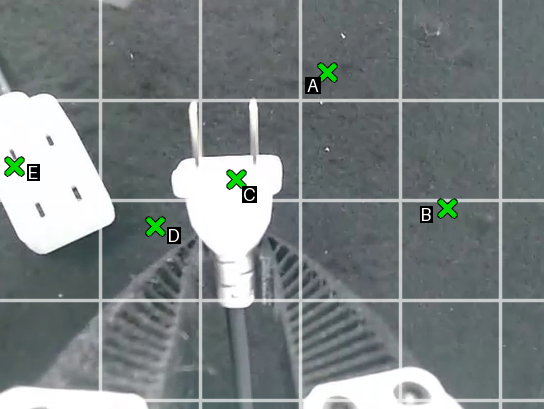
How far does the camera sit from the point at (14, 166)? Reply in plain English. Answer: The point at (14, 166) sits about 15.1 cm away.
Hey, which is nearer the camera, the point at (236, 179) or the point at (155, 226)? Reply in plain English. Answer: The point at (236, 179) is closer.
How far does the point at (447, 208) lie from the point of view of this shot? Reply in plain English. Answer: That's 21.2 cm.
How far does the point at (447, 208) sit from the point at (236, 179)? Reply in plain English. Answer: roughly 13.6 cm
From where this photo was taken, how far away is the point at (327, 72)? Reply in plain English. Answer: Estimated at 21.8 cm.
